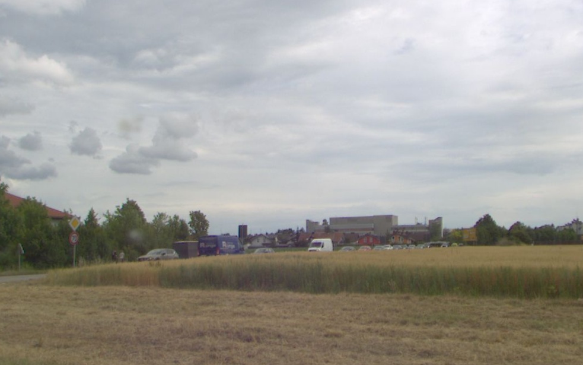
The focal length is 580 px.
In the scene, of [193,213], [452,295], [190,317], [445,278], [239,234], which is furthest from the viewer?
[193,213]

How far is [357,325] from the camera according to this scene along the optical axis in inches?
477

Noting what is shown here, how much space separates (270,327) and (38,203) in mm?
54185

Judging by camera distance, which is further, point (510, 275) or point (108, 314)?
point (510, 275)

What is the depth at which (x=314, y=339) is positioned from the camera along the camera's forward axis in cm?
1009

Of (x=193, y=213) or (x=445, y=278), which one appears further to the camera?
(x=193, y=213)

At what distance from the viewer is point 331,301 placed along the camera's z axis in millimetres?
15912

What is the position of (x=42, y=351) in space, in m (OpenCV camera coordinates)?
(-3.90, 2.52, 8.76)

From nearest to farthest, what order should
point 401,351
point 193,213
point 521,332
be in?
point 401,351 → point 521,332 → point 193,213

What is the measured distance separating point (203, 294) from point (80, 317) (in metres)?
6.24

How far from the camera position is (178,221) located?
74249mm

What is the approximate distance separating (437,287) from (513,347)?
9216 millimetres

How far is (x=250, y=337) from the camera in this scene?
10.4m

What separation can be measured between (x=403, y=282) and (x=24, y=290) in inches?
529

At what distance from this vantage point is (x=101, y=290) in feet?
65.6

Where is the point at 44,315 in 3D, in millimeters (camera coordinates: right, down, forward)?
(-5748, 2959, 13111)

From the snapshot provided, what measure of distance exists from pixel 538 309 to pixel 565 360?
6.39 metres

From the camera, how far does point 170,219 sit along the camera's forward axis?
2948 inches

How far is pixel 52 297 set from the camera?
18.1 metres

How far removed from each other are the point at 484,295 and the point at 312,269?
19.3 feet

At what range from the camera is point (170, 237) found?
71.0m

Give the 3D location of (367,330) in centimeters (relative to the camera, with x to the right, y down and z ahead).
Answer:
(149, 281, 1131)
